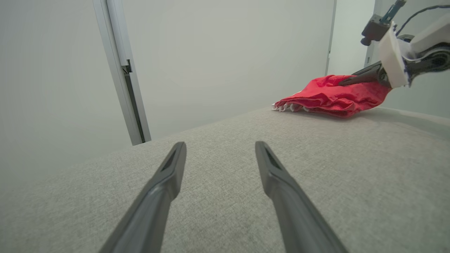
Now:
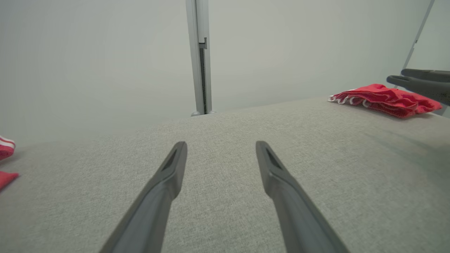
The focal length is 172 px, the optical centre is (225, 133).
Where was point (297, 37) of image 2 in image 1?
[229, 55]
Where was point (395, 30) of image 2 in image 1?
[311, 44]
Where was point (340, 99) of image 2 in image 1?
[281, 107]
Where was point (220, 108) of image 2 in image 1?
[161, 137]
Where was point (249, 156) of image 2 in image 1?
[184, 195]
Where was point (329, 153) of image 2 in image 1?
[290, 164]
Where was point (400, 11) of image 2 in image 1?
[312, 28]
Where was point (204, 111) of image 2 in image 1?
[143, 144]
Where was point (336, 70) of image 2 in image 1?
[272, 83]
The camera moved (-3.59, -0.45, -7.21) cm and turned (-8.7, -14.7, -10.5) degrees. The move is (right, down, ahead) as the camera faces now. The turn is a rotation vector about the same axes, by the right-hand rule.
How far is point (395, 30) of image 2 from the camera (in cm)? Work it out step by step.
In image 1: (311, 44)
Lens distortion: too large to triangulate
Depth ≈ 73.8 cm
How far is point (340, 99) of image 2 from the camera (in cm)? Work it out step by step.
In image 1: (281, 107)
Lens distortion: small
Without the rotation = (281, 107) rotated by (8.7, 14.7, 10.5) degrees = (346, 91)
Parallax in y = 91 - 99 = -8 px, too small to triangulate
Depth ≈ 42.3 cm
